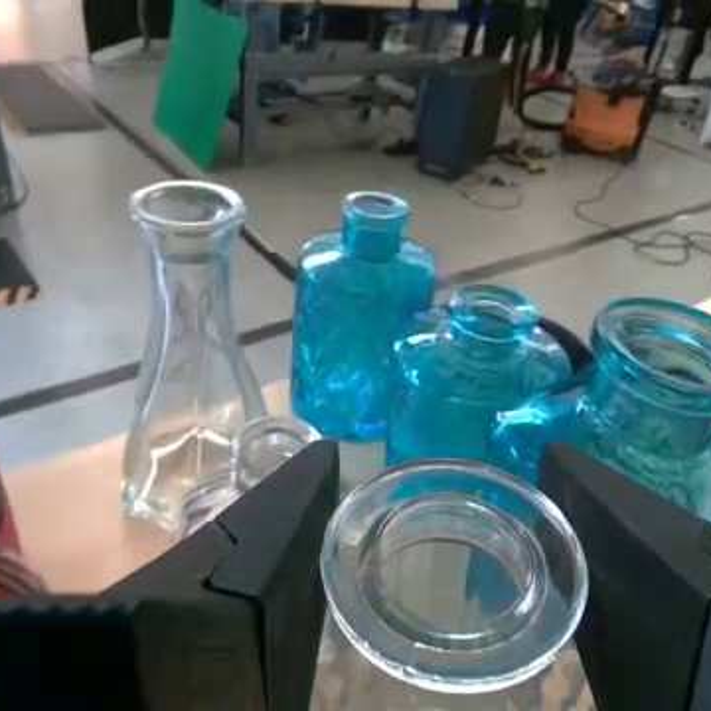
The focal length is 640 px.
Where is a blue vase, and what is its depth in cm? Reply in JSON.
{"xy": [368, 273], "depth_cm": 26.9}
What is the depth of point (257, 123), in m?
3.27
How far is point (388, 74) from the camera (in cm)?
353.1
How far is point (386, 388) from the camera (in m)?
0.28
